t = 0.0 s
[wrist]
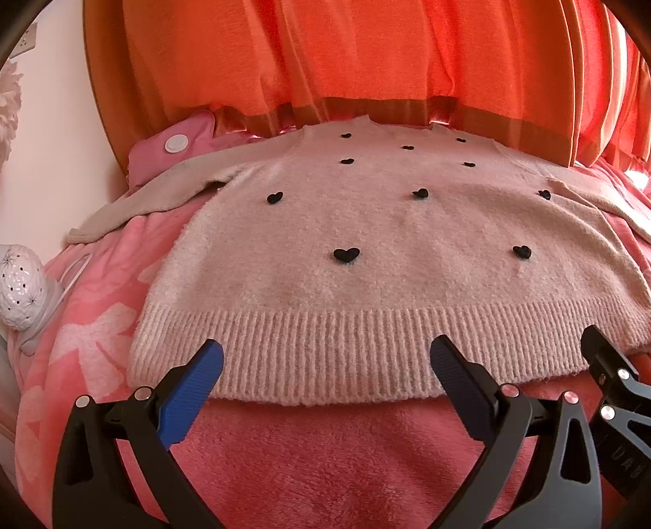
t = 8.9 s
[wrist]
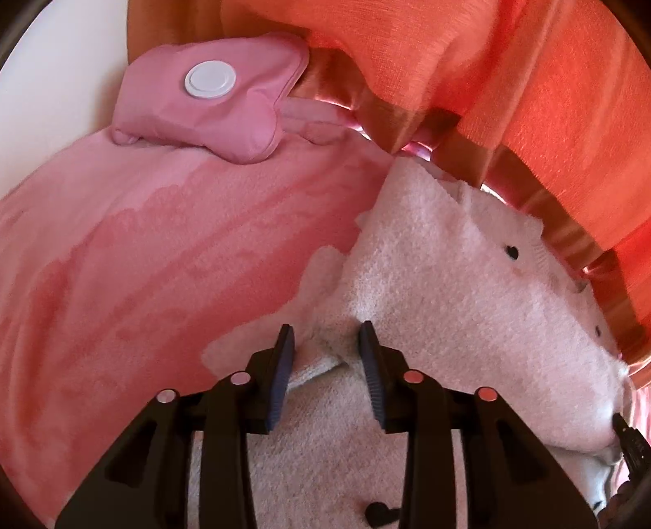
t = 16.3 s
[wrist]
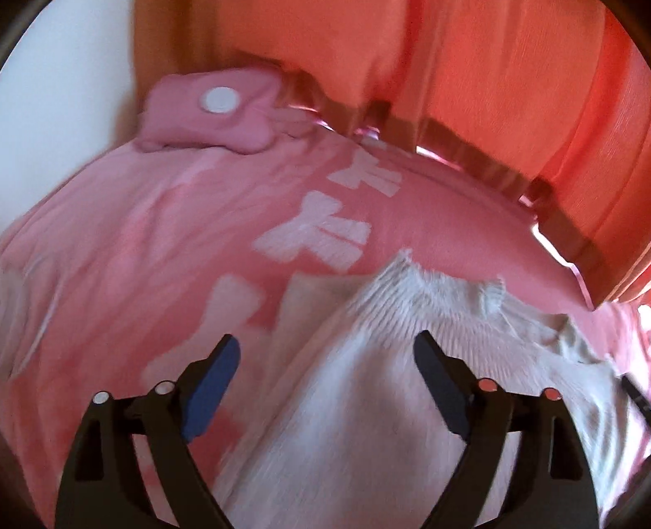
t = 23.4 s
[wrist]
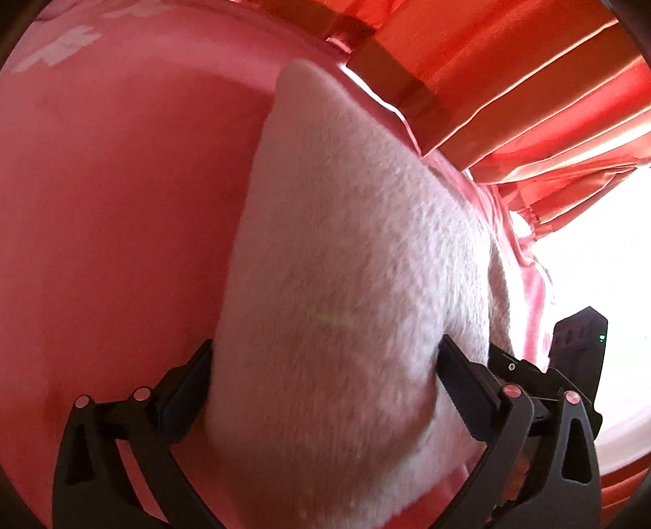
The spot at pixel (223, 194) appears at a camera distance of 14.6 cm.
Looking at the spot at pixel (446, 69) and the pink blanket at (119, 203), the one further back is the spot at pixel (446, 69).
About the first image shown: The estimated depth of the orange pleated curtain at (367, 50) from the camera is 34.6 cm.
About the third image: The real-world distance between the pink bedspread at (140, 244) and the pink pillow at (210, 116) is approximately 20.4 cm.
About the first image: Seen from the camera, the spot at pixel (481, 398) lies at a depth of 6.4 cm.
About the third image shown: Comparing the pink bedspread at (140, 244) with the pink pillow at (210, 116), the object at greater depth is the pink pillow.
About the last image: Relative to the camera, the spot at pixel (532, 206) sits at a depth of 66.1 cm.
